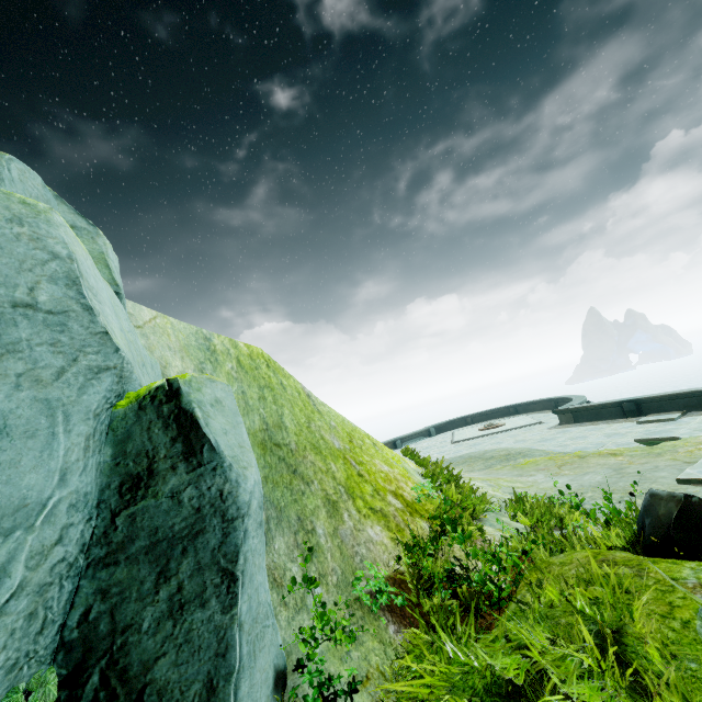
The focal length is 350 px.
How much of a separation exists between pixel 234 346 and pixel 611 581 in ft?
17.9

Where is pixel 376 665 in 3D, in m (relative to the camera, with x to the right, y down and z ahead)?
(0.23, 2.83, 3.16)

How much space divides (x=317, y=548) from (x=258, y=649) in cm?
138

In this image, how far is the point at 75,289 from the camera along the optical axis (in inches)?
110

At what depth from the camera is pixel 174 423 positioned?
295 cm

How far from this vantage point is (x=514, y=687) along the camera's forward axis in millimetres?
2002

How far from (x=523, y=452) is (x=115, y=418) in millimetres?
13786

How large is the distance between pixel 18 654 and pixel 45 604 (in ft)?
0.78

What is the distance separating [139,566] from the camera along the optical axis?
253 centimetres

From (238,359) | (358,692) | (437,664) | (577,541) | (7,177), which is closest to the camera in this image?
(437,664)

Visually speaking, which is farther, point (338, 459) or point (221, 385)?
point (338, 459)

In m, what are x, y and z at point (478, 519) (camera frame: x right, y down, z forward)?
(2.13, 2.81, 5.86)

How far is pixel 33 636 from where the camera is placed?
214 centimetres

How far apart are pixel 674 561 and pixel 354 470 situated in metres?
3.60

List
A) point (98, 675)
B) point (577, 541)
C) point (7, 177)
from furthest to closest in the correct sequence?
point (577, 541), point (7, 177), point (98, 675)

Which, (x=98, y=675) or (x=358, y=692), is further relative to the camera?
(x=358, y=692)

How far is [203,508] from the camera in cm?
276

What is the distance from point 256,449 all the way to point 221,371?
1.42m

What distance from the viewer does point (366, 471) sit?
5465 mm

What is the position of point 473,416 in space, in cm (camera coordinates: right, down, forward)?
(1074, 573, 3083)

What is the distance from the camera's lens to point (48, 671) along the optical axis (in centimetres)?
222

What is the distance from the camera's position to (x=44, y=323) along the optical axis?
8.42 feet

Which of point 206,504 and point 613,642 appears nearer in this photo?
point 613,642
